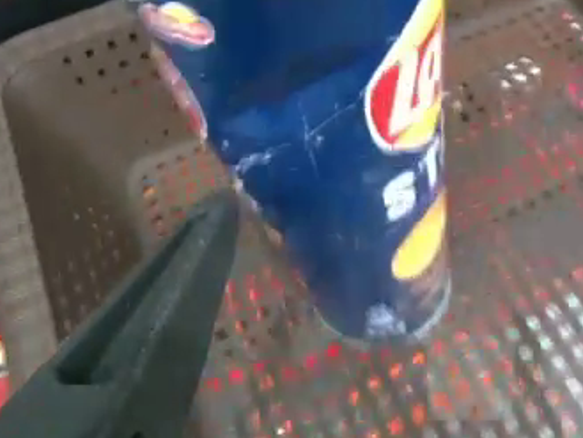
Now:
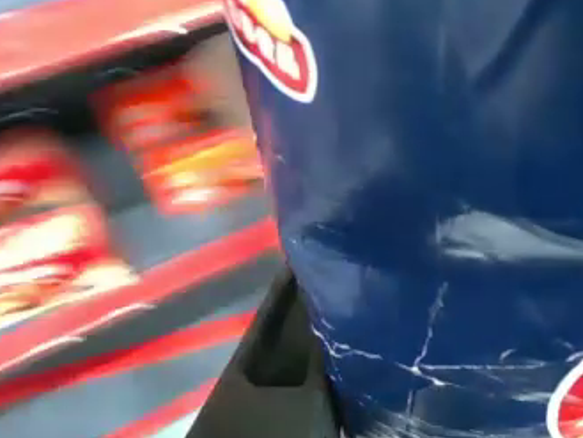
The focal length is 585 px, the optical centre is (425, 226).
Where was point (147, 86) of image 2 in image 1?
hidden
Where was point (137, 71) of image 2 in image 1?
hidden
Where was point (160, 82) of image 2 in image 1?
hidden
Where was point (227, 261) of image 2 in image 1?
hidden
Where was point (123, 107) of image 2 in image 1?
hidden
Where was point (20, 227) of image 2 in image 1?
out of view
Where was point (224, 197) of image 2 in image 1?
hidden
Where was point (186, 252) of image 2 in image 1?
hidden
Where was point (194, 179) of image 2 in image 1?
hidden
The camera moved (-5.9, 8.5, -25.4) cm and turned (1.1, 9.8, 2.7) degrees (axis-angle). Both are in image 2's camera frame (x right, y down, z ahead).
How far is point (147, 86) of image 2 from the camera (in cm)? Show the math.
Match in image 1: hidden, so can't triangulate
Estimated depth ~ 75.5 cm
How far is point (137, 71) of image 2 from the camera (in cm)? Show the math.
Match in image 1: hidden, so can't triangulate
Estimated depth ~ 74.4 cm
